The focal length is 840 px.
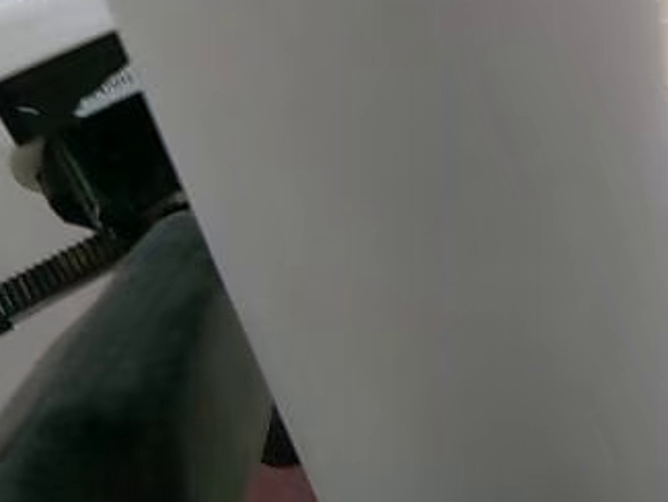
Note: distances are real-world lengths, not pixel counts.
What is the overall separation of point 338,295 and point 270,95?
0.017m

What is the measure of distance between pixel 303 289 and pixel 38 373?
0.072ft

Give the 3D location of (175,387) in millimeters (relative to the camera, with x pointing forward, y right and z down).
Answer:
(72, -12, 11)

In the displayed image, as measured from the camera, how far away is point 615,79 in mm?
59

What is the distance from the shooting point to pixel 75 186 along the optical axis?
0.686ft

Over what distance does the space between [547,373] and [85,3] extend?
0.163 meters

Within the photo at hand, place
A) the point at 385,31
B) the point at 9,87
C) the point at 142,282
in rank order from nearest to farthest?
the point at 385,31 → the point at 142,282 → the point at 9,87

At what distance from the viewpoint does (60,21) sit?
0.195 meters

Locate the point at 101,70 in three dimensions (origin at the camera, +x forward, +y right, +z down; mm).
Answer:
(201, -54, -42)

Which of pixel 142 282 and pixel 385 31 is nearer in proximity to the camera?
pixel 385 31

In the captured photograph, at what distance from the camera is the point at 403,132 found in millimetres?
60

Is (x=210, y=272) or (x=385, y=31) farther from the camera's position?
(x=210, y=272)

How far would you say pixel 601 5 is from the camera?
5.6 centimetres

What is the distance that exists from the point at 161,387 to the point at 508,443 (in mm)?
29

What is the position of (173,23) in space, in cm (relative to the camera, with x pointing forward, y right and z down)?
(6.3, -1.2, -1.7)

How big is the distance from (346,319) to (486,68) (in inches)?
0.94

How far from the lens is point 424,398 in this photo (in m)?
0.071

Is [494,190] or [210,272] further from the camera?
[210,272]

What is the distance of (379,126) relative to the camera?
0.061 meters

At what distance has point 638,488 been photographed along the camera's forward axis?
0.076 m

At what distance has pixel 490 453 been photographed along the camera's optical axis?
0.073 m

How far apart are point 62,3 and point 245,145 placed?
0.149 metres

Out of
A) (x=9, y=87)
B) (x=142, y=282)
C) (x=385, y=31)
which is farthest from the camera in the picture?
(x=9, y=87)
